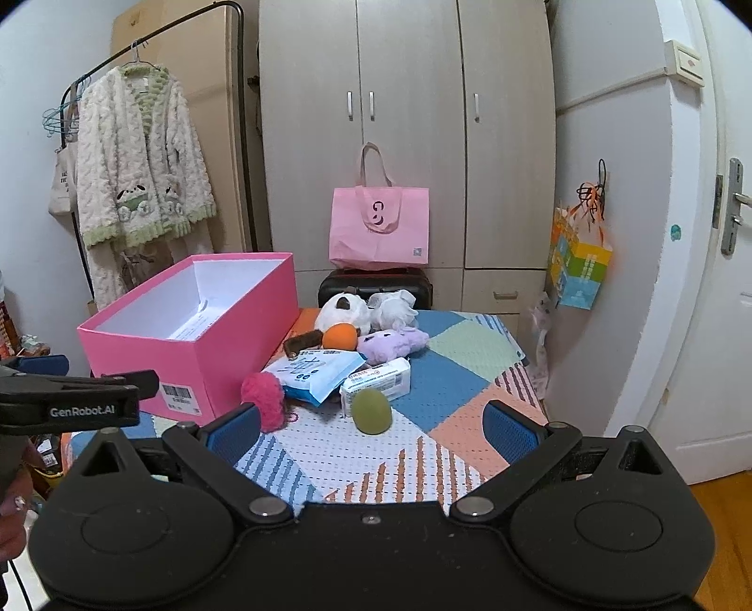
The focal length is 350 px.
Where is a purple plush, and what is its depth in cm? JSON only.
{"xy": [382, 347], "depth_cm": 40.6}
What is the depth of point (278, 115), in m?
1.033
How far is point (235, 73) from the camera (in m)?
1.065
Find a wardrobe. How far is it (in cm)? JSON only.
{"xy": [447, 83], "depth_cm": 95.8}
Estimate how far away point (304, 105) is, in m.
1.017
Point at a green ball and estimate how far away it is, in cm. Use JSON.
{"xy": [372, 410], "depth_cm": 33.2}
